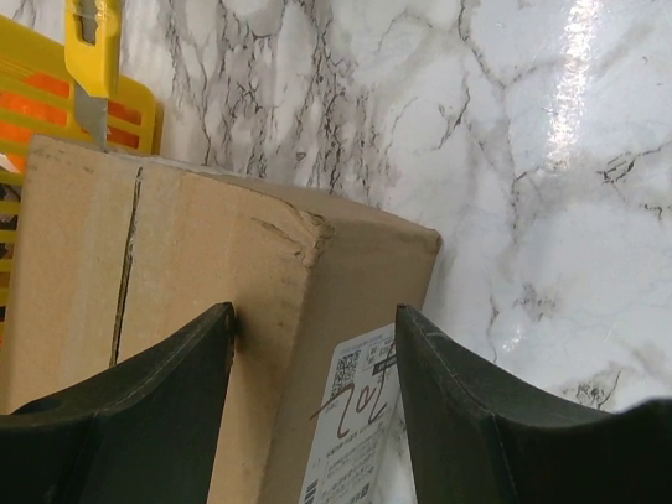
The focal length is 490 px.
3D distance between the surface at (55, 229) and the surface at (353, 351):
13.5 centimeters.
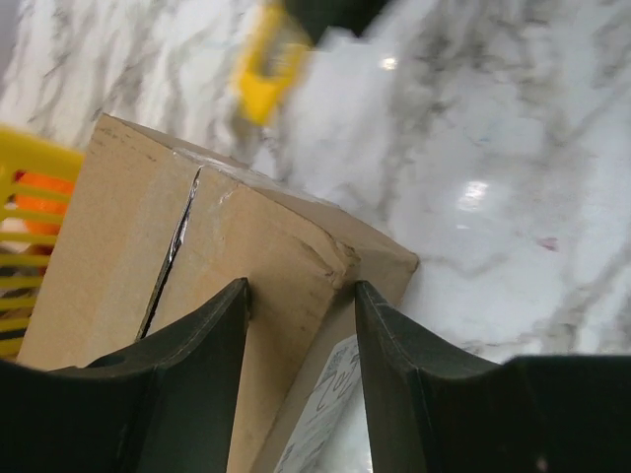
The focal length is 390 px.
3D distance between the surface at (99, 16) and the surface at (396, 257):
40.0 centimeters.
